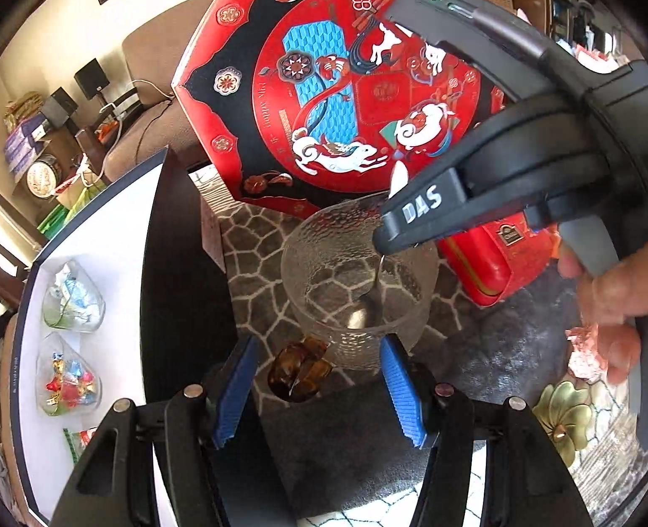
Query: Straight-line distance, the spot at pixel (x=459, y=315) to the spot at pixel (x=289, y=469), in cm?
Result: About 18.1 cm, straight-line.
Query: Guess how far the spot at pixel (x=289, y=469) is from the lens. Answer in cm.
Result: Estimated at 14.7 cm.
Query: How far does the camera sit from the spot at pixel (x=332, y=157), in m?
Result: It's 0.193 m away.
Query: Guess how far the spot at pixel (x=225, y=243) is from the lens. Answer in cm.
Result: Somewhere near 27.6 cm.
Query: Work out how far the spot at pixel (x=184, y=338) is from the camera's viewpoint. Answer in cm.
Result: Around 12.3 cm.
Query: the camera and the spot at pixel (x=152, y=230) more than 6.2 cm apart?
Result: Yep
